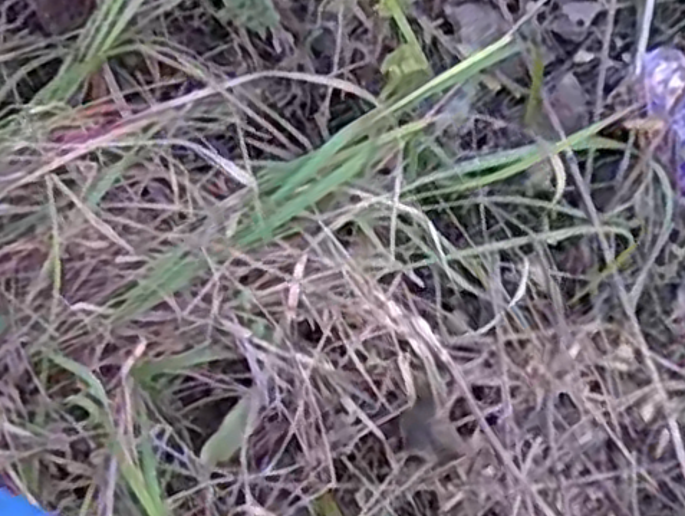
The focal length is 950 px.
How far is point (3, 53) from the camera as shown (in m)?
0.678

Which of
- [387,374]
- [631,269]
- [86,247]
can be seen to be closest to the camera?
[86,247]

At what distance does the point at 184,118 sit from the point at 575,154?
0.336 m

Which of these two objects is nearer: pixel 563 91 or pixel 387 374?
pixel 387 374

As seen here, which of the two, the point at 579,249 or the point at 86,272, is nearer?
the point at 86,272

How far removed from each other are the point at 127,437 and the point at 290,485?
14.8cm

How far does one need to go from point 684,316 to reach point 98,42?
503mm

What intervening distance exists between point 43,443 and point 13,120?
214 mm

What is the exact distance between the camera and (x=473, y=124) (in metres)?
0.798

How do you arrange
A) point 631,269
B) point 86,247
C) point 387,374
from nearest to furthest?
point 86,247
point 387,374
point 631,269

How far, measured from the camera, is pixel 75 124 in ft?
2.059

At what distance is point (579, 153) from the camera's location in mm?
783

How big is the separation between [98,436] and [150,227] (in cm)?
13.9

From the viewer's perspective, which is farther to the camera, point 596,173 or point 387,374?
point 596,173

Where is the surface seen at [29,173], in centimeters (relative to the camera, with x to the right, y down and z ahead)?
(-20.0, -5.4, 59.6)

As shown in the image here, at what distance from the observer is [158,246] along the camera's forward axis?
0.635m

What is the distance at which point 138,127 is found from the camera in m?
0.610

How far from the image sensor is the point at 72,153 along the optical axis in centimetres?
59.4

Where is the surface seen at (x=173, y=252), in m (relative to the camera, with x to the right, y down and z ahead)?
(-0.113, -0.004, 0.630)

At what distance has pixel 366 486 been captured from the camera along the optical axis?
28.49 inches

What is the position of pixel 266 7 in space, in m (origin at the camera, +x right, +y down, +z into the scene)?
(-0.055, -0.180, 0.674)

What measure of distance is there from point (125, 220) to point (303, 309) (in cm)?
13.5

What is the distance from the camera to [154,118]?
24.04 inches
